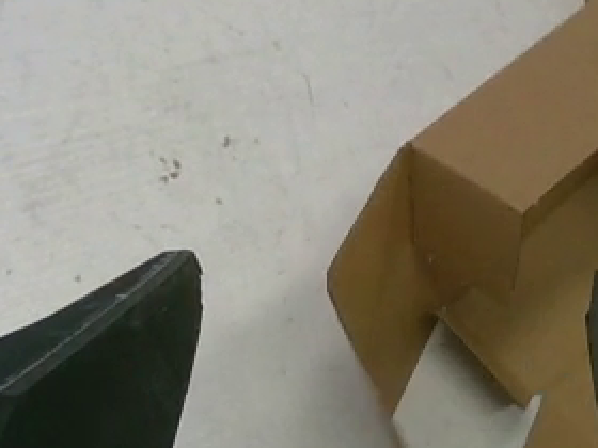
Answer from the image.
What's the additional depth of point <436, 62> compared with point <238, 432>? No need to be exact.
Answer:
9 cm
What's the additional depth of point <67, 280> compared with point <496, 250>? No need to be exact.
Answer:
6 cm
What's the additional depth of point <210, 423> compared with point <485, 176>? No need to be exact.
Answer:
5 cm
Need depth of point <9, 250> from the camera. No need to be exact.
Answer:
32 cm
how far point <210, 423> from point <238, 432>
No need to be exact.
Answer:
1 cm
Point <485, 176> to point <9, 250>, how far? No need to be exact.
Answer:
17 cm
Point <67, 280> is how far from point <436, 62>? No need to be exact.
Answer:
19 cm
